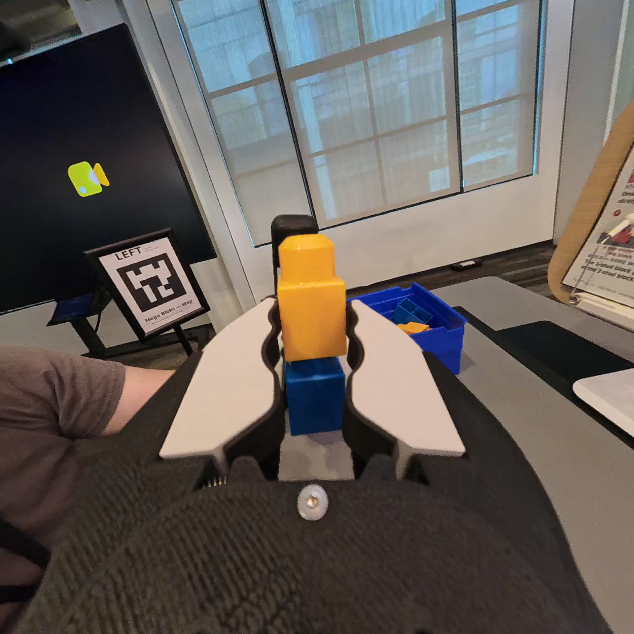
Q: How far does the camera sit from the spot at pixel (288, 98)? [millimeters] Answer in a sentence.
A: The z-distance from the camera to the spot at pixel (288, 98) is 2455 millimeters.
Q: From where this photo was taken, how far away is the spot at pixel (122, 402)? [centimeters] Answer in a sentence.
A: The spot at pixel (122, 402) is at a depth of 39.7 centimeters.
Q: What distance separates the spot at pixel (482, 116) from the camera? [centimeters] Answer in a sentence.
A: In camera coordinates, the spot at pixel (482, 116) has a depth of 252.3 centimeters.
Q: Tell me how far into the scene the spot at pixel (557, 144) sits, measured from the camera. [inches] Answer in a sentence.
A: The spot at pixel (557, 144) lies at roughly 100.6 inches from the camera.
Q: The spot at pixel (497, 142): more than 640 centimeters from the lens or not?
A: No
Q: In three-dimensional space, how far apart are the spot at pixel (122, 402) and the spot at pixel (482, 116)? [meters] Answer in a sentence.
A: The actual distance between the spot at pixel (122, 402) and the spot at pixel (482, 116) is close to 3.481 meters.
